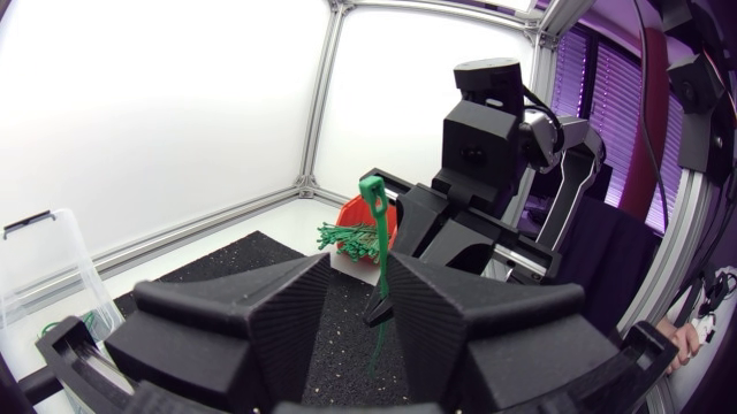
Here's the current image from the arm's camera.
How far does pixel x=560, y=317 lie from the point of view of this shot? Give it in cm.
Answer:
3.7 cm
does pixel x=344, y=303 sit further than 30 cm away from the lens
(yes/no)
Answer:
yes
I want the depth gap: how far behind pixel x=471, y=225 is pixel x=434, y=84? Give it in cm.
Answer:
62.3 cm
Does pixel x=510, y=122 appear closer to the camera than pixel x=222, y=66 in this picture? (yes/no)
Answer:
yes
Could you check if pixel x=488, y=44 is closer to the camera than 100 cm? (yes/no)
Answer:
yes
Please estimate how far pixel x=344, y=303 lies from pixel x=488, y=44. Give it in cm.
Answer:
84.0 cm
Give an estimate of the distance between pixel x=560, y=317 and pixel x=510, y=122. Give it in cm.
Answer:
12.3 cm
